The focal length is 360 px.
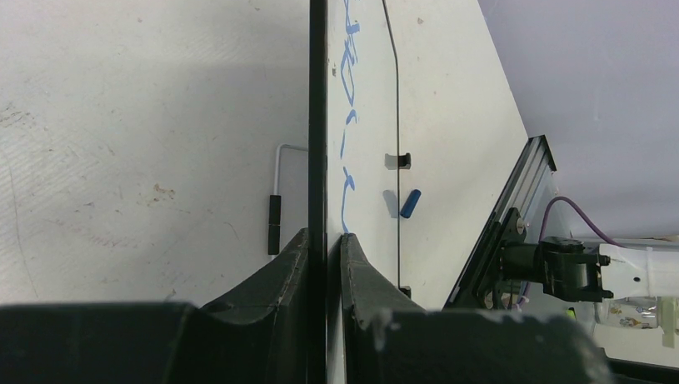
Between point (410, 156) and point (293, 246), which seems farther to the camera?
point (410, 156)

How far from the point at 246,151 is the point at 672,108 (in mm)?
679

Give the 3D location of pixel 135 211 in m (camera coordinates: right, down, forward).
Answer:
(-0.143, 0.014, 0.251)

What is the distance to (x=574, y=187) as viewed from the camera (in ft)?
2.533

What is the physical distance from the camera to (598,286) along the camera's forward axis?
1.538ft

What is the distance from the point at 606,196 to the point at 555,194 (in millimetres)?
95

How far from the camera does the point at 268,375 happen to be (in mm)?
62

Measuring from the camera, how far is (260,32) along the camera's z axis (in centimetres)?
32.4

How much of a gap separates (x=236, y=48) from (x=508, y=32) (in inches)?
21.03

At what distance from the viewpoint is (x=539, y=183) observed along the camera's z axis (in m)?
0.722

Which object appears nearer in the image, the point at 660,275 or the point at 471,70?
the point at 660,275

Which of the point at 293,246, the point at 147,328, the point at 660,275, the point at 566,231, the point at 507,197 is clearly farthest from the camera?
the point at 566,231

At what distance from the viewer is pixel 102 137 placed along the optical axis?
0.240m

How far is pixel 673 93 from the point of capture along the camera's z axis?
1.849 feet

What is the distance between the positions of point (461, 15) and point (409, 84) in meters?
0.189

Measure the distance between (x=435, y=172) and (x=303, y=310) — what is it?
41.4 centimetres

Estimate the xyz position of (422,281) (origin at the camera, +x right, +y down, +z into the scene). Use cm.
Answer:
(10.7, 11.4, 46.0)

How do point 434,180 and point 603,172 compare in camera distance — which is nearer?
point 434,180

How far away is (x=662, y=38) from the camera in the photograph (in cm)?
52.9

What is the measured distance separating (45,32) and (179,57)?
0.080 meters

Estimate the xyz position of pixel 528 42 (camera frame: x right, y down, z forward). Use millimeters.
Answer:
(332, -262, 632)

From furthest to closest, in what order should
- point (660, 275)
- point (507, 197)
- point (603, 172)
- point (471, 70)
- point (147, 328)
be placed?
point (603, 172)
point (507, 197)
point (471, 70)
point (660, 275)
point (147, 328)

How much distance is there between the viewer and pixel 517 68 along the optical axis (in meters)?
0.670
